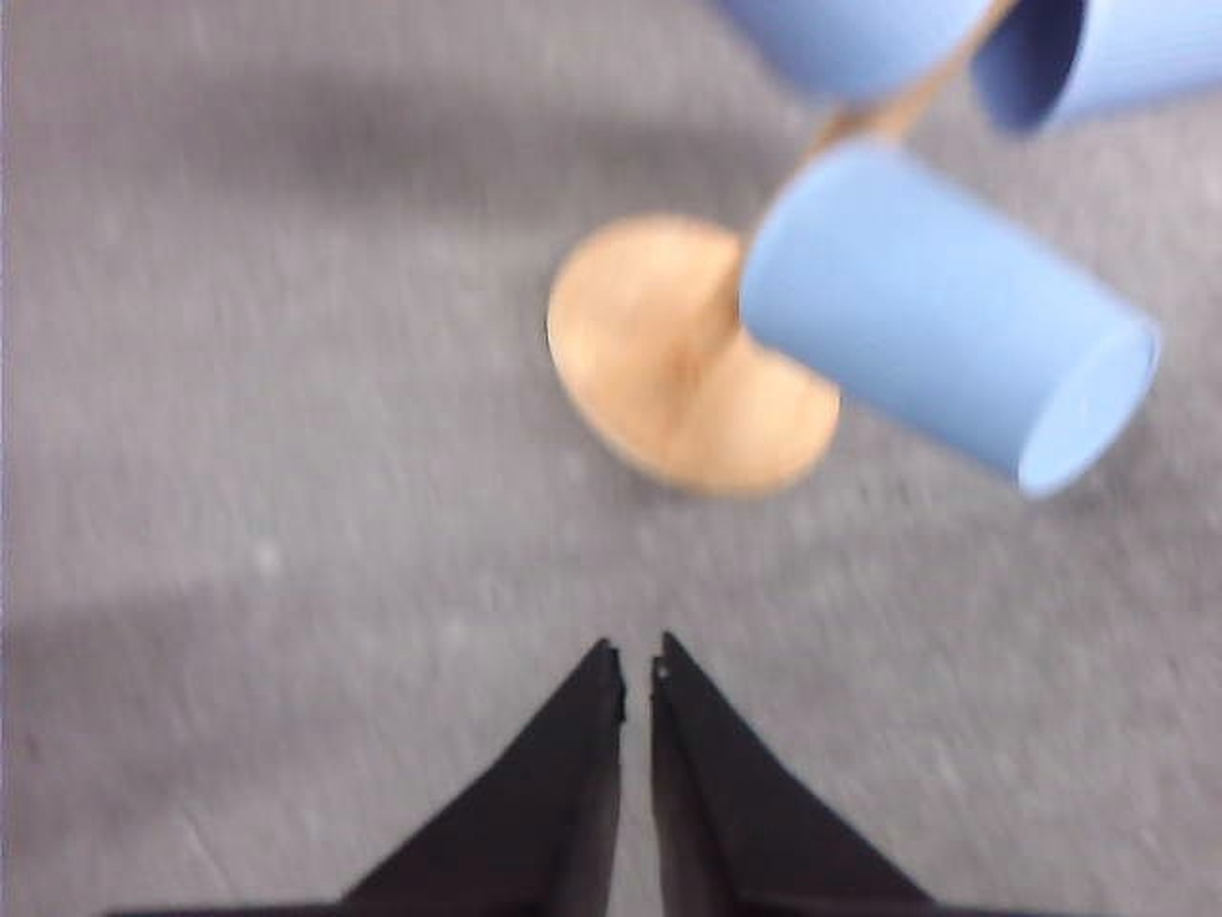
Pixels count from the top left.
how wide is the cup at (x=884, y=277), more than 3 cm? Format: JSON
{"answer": true}
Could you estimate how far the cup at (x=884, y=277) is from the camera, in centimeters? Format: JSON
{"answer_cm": 25.9}
